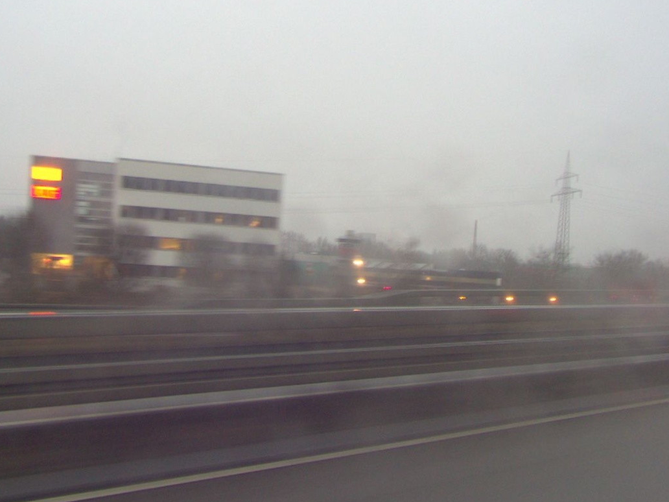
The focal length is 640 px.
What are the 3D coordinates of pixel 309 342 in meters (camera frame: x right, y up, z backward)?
(-0.30, -1.04, -7.54)

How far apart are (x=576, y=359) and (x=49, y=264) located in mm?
23328

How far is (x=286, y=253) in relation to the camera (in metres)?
37.3

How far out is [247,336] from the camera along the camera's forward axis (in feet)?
22.3

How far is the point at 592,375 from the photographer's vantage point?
947 cm

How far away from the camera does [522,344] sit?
28.9 ft

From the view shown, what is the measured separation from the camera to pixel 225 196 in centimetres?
7783

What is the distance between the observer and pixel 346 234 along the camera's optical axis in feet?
214

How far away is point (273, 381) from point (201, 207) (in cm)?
7230

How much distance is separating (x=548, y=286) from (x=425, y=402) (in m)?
16.4

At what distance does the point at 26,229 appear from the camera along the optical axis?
139 feet

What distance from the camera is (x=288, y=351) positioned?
6.47m

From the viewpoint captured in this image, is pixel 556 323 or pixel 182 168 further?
pixel 182 168

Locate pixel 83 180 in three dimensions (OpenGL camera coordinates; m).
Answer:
(-30.83, 8.37, -75.43)

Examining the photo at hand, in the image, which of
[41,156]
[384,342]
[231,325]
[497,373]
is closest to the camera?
[231,325]

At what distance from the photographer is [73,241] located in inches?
2955

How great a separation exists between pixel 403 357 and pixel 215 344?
7.15 ft

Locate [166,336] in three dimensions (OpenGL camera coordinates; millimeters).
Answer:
(-1606, -779, -5935)

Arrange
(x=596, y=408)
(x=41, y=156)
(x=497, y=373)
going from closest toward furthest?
(x=596, y=408) < (x=497, y=373) < (x=41, y=156)

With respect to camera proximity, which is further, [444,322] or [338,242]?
[338,242]

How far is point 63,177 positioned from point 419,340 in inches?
2979

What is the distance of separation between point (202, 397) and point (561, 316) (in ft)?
19.0
